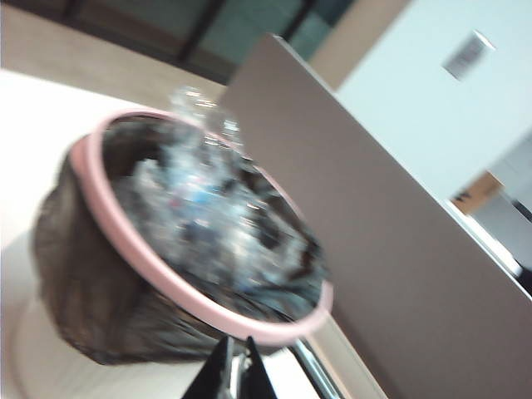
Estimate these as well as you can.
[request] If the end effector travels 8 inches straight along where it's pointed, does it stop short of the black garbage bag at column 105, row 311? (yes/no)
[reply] No.
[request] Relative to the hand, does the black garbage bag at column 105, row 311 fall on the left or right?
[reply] Left.
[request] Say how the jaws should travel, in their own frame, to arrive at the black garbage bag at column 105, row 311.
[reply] Left 4.1 inches, down 4.5 inches and forward 4.4 inches.
